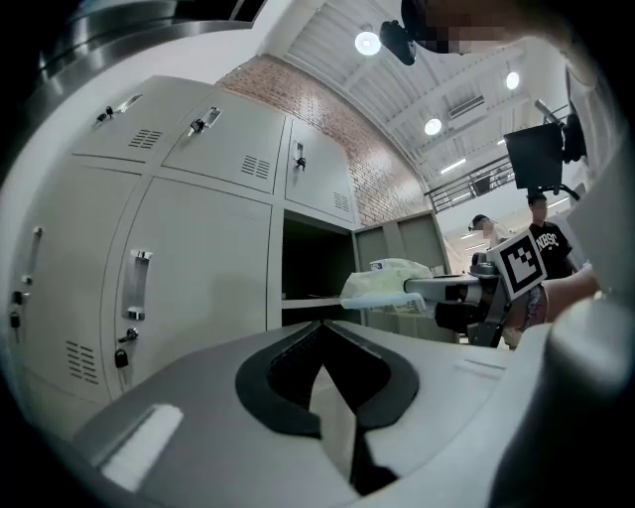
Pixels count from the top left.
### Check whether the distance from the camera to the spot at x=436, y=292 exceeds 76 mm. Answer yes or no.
yes

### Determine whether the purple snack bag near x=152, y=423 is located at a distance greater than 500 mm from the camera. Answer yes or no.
can't see any purple snack bag

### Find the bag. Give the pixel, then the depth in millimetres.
x=389, y=284, 218 mm

